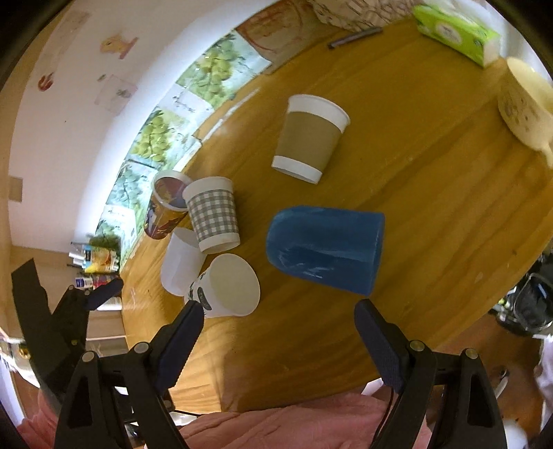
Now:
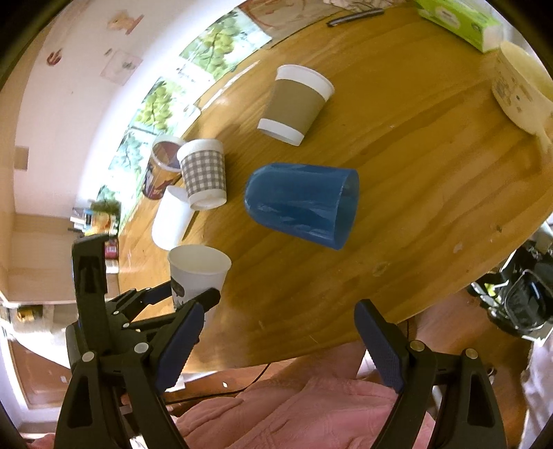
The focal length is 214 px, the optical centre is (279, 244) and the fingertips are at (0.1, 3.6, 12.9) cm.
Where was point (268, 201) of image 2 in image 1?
[292, 248]
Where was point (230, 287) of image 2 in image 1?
[249, 332]
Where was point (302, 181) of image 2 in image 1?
[329, 226]
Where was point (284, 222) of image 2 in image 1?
[313, 272]
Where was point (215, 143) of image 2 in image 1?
[224, 182]
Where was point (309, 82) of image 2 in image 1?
[325, 114]
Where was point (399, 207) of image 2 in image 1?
[422, 244]
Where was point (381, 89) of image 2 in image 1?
[393, 117]
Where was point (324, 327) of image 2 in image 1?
[350, 370]
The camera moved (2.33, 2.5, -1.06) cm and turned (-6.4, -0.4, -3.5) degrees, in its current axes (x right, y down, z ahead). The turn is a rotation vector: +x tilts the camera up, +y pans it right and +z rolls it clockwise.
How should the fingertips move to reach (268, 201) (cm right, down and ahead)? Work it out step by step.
Match in image 1: (292, 248)
Lens distortion: small
With the camera's turn undone = (292, 248) rotated by (6.4, 0.4, 3.5) degrees = (294, 225)
Disparity in x = 294 - 268 = 26 px
Pixels from centre = 294 - 279 = 15 px
Depth = (focal length · move right - pixels from centre · move ahead) / disparity = (214 · 2.33 - 15 · (-1.06)) / 26 = (498.62 - (-15.9)) / 26 = 514.52 / 26 = 19.8 cm
Right of the camera = (x - centre x) · depth / focal length = (268 - 279) · 19.8 / 214 = -1.0 cm
Down from the camera = (y - centre y) · depth / focal length = (201 - 244) · 19.8 / 214 = -4.0 cm
Offset = (right, down, depth) - fingertips = (-1.0, -4.0, 19.8) - (0.1, 3.6, 12.9) = (-1.1, -7.6, 6.9) cm
Between the fingers? no
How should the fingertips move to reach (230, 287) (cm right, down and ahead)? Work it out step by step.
Match in image 1: (249, 332)
Lens distortion: small
With the camera's turn undone = (249, 332) rotated by (6.4, 0.4, 3.5) degrees = (247, 303)
Disparity in x = 247 - 230 = 17 px
Pixels from centre = 247 - 279 = -32 px
Depth = (focal length · move right - pixels from centre · move ahead) / disparity = (214 · 2.33 - (-32) · (-1.06)) / 17 = (498.62 - 33.92) / 17 = 464.7 / 17 = 27.3 cm
Right of the camera ≈ -6.6 cm
Down from the camera ≈ 5.8 cm
Offset = (right, down, depth) - fingertips = (-6.6, 5.8, 27.3) - (0.1, 3.6, 12.9) = (-6.7, 2.2, 14.4) cm
Between the fingers? no
